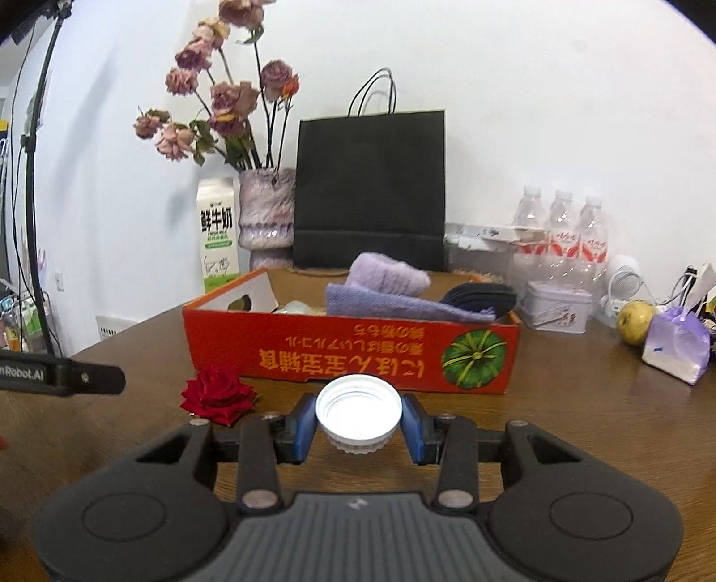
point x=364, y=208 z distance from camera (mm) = 504
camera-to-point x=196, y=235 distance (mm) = 748
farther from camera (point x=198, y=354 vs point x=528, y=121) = point x=528, y=121
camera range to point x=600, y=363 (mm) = 341
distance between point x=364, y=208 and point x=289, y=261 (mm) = 177
